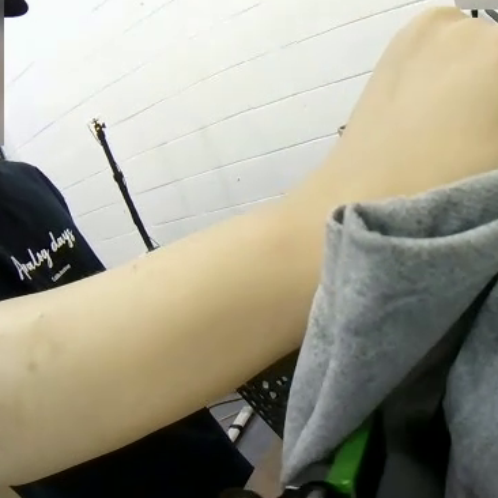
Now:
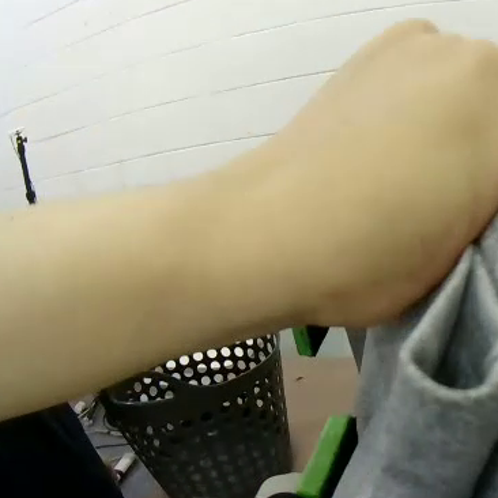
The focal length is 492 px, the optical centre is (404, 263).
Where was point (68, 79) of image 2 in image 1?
[135, 60]
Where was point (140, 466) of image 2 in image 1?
[258, 419]
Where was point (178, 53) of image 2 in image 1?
[241, 15]
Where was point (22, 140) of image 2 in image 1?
[100, 127]
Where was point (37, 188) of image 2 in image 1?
[123, 168]
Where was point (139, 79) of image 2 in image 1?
[207, 47]
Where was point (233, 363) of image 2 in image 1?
hidden
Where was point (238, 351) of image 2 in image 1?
hidden
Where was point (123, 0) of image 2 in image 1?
out of view
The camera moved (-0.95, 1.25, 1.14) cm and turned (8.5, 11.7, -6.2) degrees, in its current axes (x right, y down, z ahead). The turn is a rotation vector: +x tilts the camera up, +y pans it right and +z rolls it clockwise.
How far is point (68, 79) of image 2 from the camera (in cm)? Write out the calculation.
In image 1: (135, 60)
Lens distortion: too large to triangulate
Estimated depth ≈ 177.7 cm
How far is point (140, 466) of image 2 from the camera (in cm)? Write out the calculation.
In image 1: (258, 419)
Lens distortion: too large to triangulate
Estimated depth ≈ 178.8 cm
